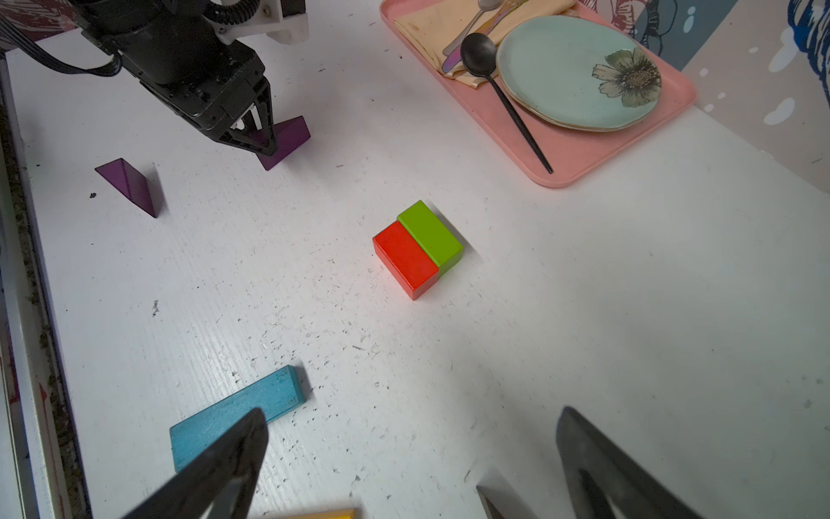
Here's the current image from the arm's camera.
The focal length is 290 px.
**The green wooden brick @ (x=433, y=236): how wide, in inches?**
Probably around 1.1 in.

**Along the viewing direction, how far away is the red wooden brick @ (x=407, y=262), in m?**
The camera is 0.250 m from the red wooden brick @ (x=407, y=262).

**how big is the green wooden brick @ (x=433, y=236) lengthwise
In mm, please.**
around 64 mm

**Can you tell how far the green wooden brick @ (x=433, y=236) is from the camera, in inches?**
Its depth is about 10.2 in.

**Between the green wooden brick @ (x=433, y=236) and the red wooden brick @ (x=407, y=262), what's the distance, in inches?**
Best guess: 1.3 in.

